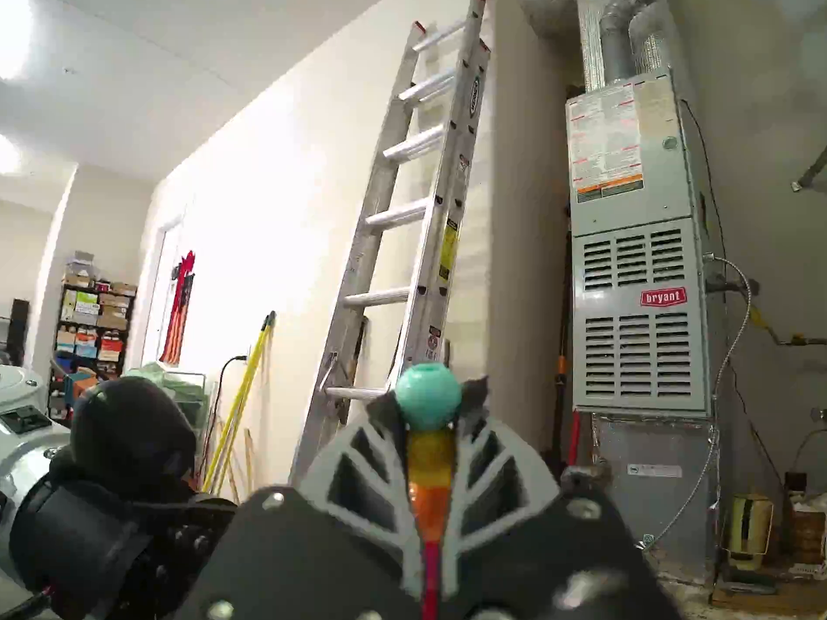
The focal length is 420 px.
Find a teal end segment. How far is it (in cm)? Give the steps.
Pixel: (428, 399)
Edge pixels: (409, 367), (447, 424)
Span in pixels = √((447 - 409)² + (424 - 367)²) = 69 px
Actual span ≈ 1.6 cm
Depth = focal length · actual span / span in pixels = 420 · 1.6 / 69 = 9.7 cm
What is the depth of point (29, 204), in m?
4.74
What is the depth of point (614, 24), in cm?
136.1
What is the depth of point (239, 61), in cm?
267.2
